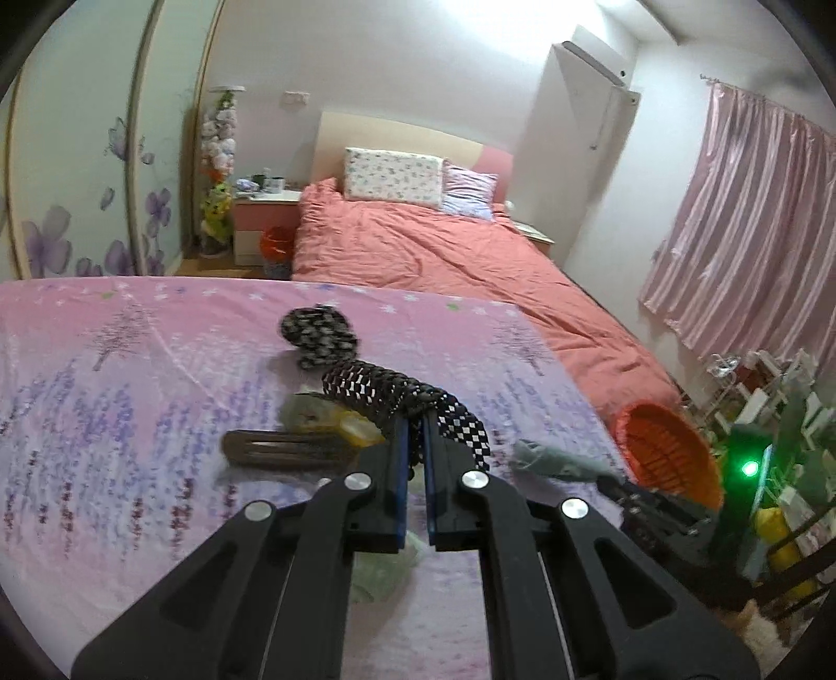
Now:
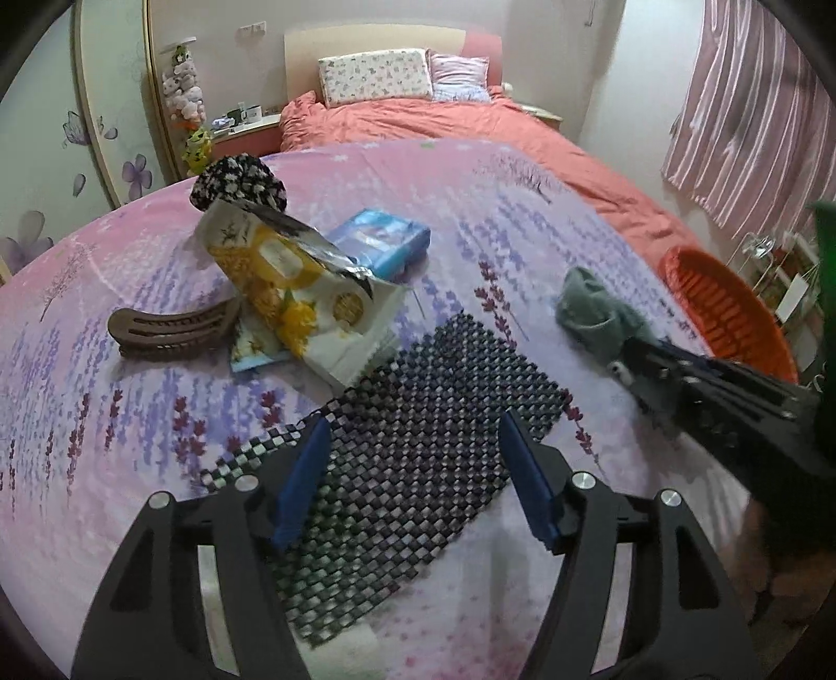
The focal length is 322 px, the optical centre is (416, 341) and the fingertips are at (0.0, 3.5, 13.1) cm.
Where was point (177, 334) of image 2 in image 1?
[295, 457]
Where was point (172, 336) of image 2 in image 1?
[289, 460]
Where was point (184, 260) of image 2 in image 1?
[272, 382]
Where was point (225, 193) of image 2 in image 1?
[320, 344]
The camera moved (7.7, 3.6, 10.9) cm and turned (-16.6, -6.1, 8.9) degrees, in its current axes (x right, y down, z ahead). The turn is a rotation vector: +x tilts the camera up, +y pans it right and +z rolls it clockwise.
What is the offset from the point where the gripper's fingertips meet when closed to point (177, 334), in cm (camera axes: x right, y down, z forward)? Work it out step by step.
Same point in image 1: (295, 457)
Lens distortion: too large to triangulate
Depth ~ 14.7 cm
Right of the camera ~ -13.7 cm
Down from the camera ~ -0.4 cm
Offset = (right, down, depth) - fingertips = (-13.7, -0.4, 14.7) - (0.0, 3.5, 13.1) = (-13.7, -3.9, 1.6) cm
If I closed now, would that point be between the fingertips? no
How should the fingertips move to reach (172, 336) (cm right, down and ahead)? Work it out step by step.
Same point in image 1: (289, 460)
Lens distortion: too large to triangulate
Depth ~ 14.6 cm
Right of the camera ~ -14.1 cm
Down from the camera ~ -0.3 cm
Offset = (right, down, depth) - fingertips = (-14.1, -0.3, 14.6) - (0.0, 3.5, 13.1) = (-14.1, -3.8, 1.5) cm
If I closed now, would that point be between the fingertips? no
